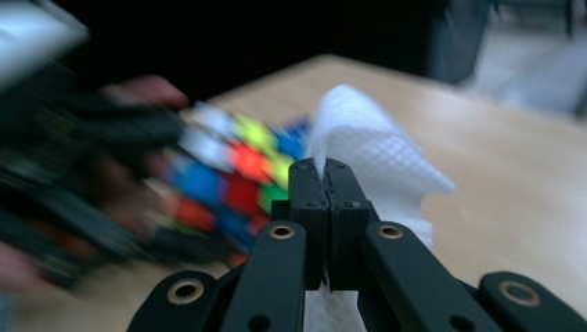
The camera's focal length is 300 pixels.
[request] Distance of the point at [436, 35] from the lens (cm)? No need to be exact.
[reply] Roughly 130 centimeters from the viewpoint.
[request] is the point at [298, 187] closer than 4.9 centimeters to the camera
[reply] Nope.
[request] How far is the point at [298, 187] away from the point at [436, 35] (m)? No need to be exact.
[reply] It comes to 1.49 meters.
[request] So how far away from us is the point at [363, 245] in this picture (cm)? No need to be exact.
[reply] 7 centimeters from the camera.
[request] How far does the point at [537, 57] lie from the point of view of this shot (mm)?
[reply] Roughly 2139 millimeters.
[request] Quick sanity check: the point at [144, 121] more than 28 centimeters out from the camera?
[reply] Nope.
